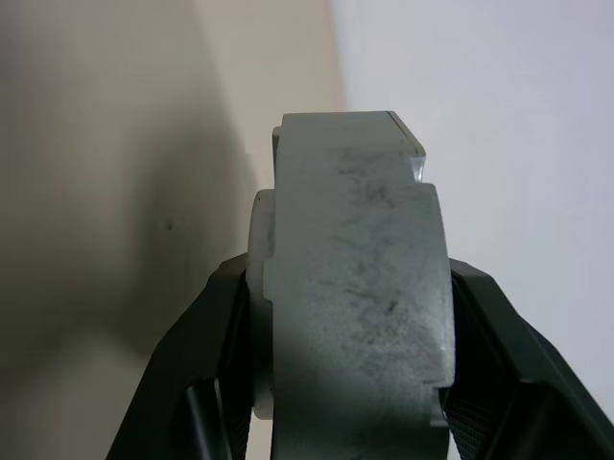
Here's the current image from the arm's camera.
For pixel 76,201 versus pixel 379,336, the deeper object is pixel 76,201.
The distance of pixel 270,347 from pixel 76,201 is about 2 in.
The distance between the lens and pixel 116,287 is 4 in.
